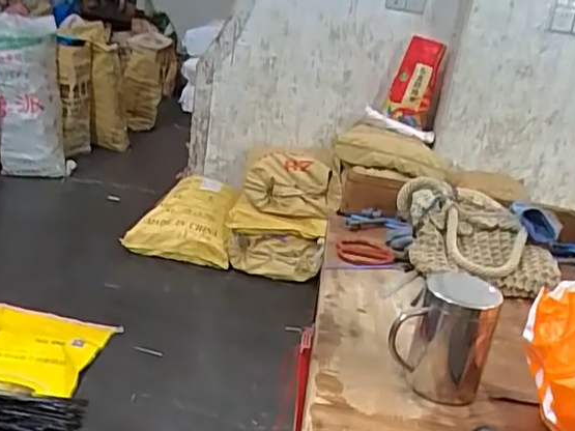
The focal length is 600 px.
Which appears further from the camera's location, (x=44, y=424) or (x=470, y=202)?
(x=44, y=424)

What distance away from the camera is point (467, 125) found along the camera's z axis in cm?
250.2

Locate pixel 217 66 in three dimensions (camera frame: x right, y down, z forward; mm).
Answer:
(-321, -677, 2743)

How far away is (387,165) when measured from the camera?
7.616 feet

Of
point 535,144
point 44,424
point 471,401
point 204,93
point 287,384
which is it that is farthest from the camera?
point 204,93

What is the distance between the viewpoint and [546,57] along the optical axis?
251.0 cm

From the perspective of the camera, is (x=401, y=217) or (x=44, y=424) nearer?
(x=401, y=217)

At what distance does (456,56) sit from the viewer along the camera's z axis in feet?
8.361

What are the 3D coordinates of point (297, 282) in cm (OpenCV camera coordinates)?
(4.0, 25.9, 234.7)

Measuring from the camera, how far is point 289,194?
229.0cm

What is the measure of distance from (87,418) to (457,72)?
194.4 cm

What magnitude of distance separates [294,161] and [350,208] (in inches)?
44.51

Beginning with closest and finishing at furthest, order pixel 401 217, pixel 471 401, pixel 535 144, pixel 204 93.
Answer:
pixel 471 401
pixel 401 217
pixel 535 144
pixel 204 93

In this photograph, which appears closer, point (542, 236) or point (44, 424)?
point (542, 236)

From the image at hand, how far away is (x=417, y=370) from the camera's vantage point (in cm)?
65.3

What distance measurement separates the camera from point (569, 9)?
237.3 cm

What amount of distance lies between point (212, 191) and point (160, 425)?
119.0 cm

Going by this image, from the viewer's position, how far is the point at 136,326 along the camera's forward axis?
193.4cm

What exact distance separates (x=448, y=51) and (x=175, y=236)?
131.7 cm

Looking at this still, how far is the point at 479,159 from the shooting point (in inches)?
99.37

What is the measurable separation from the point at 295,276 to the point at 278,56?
944 millimetres

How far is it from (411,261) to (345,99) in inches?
73.07

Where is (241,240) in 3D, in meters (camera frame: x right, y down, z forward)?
(-0.180, 0.100, 2.373)
